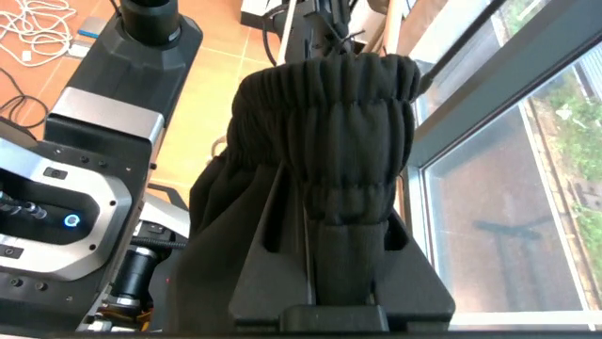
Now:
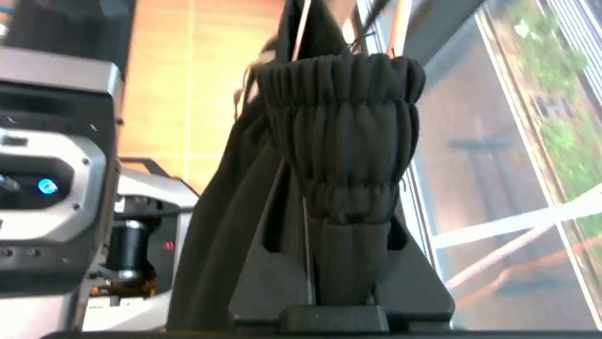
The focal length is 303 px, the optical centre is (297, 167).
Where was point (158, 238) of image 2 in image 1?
[163, 270]
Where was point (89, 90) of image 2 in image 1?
[132, 134]
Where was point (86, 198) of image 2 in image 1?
[103, 239]
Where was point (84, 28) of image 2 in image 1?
[141, 77]
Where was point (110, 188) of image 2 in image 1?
[129, 229]
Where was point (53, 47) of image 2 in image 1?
[110, 91]
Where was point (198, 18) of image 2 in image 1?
[247, 62]
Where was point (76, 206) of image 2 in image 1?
[93, 247]
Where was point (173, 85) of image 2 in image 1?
[211, 120]
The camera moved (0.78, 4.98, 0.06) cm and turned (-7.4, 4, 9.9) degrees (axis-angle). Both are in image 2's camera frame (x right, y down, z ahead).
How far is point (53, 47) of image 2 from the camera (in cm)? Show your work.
Match in image 1: (110, 91)
Lens distortion: small
Without the rotation = (110, 91) rotated by (7.4, -4, -9.9) degrees = (57, 82)
Parallax in y = 82 − 47 = 35 px
Pixels from centre = 82 − 167 = -85 px
Depth = (focal length × move down − pixels from centre × move ahead) / parallax = (303 × 4.98 − (-85) × 0.06) / 35 = (1508.94 − (-5.1)) / 35 = 1514.04 / 35 = 43.3 cm
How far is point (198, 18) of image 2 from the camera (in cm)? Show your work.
Match in image 1: (247, 62)
Lens distortion: small
Without the rotation = (247, 62) rotated by (7.4, -4, -9.9) degrees = (199, 27)
Parallax in y = 27 − 18 = 9 px, too small to triangulate
Depth by eye ≈ 156.3 cm
